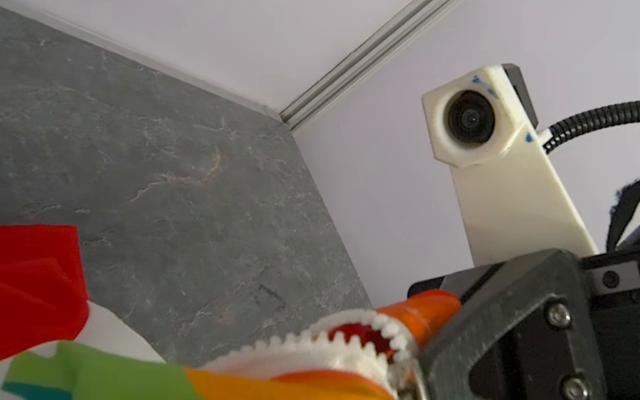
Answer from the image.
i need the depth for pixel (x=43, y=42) 49.2 cm
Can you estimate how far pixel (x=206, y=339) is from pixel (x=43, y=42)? 30.2 cm
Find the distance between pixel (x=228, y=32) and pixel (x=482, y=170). 55.3 cm
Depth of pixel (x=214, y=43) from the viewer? 67.3 cm
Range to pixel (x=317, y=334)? 10.4 cm
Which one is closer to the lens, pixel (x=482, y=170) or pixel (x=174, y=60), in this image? pixel (x=482, y=170)
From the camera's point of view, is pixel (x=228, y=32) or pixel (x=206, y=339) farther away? pixel (x=228, y=32)
